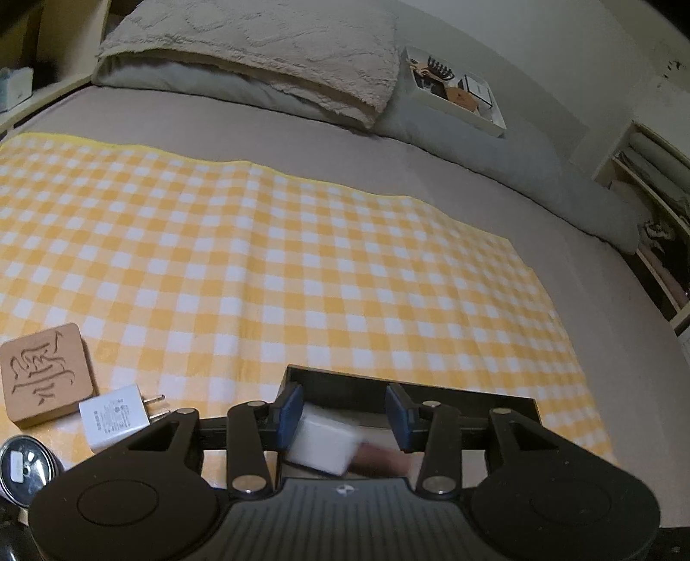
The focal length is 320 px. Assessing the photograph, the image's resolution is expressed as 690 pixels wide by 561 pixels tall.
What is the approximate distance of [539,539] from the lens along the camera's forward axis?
37 mm

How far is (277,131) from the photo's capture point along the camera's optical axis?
21.09 inches

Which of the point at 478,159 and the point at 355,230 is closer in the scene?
the point at 355,230

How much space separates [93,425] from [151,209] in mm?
246

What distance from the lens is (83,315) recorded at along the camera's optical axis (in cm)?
19.8

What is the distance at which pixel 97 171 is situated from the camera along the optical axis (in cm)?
29.3

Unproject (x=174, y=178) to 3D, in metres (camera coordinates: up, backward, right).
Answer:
(0.168, -0.343, -0.215)

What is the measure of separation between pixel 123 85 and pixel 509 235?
914 mm

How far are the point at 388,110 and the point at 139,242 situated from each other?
642mm

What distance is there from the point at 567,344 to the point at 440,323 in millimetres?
264

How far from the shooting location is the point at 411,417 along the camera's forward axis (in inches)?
3.94

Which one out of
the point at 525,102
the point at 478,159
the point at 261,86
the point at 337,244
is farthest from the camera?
the point at 525,102

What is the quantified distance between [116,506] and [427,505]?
0.197 ft

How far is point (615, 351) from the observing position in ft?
1.563

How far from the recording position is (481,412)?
0.675 ft

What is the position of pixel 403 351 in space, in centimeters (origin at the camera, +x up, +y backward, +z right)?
(-3.7, -29.4, 5.5)

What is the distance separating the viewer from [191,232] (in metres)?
0.300

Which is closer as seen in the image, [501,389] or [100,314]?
[100,314]

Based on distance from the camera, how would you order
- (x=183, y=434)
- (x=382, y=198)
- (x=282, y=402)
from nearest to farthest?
1. (x=183, y=434)
2. (x=282, y=402)
3. (x=382, y=198)

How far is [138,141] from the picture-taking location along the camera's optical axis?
368 mm

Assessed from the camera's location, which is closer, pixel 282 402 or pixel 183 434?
pixel 183 434

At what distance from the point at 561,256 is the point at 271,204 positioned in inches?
26.27

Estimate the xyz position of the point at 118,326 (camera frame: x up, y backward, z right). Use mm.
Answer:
(-12, -210, -178)
